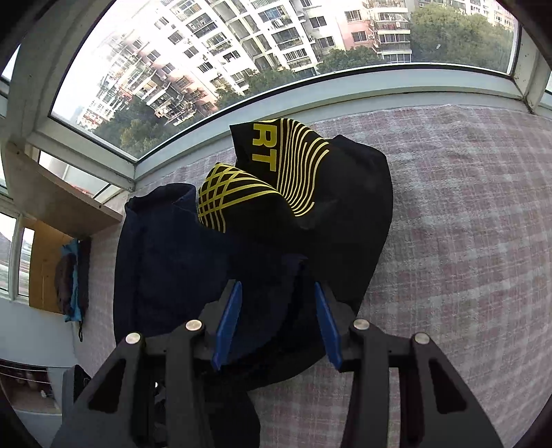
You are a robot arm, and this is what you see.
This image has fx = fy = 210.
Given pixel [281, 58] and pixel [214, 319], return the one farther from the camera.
Pixel [281, 58].
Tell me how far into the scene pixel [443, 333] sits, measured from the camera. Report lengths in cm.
15.3 cm.
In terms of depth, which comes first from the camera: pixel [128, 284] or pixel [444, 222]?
Pixel [444, 222].
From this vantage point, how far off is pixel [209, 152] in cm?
36.3 cm.
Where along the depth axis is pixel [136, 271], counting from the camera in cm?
34.0 cm.
